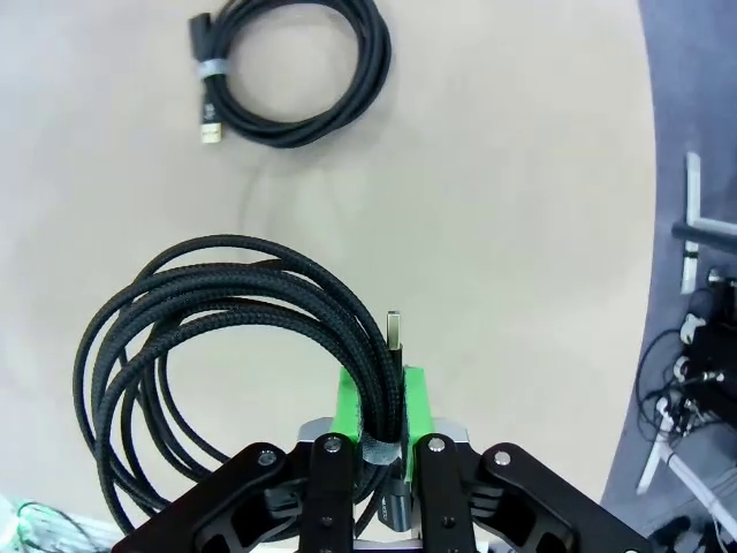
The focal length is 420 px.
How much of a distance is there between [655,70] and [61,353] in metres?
1.60

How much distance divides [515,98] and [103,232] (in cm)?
30.7

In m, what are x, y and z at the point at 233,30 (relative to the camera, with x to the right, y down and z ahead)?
(-0.088, -0.163, 0.224)

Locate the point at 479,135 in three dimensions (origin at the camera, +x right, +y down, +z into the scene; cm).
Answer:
(7.1, -9.7, 25.4)

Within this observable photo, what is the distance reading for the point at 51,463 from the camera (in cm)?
32.3

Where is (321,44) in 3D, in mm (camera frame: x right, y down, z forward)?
(-31, -155, 238)

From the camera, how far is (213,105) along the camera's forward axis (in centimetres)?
23.1

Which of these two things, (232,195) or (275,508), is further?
(232,195)

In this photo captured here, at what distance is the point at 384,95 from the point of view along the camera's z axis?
9.74 inches

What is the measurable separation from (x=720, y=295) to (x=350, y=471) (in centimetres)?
169.9

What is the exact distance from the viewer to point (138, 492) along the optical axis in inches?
5.16

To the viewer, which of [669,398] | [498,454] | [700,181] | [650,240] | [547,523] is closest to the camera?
[547,523]

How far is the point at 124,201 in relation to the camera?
261mm

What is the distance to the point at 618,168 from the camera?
25.8cm

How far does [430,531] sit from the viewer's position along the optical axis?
0.247ft

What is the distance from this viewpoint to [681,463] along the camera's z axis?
118.9 centimetres

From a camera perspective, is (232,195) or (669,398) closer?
(232,195)

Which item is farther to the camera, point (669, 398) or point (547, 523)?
point (669, 398)

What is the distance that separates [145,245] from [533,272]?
0.28m

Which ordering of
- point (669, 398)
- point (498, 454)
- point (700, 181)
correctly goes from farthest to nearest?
1. point (669, 398)
2. point (700, 181)
3. point (498, 454)

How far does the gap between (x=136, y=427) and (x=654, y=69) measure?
1.58 m

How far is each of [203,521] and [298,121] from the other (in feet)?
0.71

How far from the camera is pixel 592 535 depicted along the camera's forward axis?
68 mm
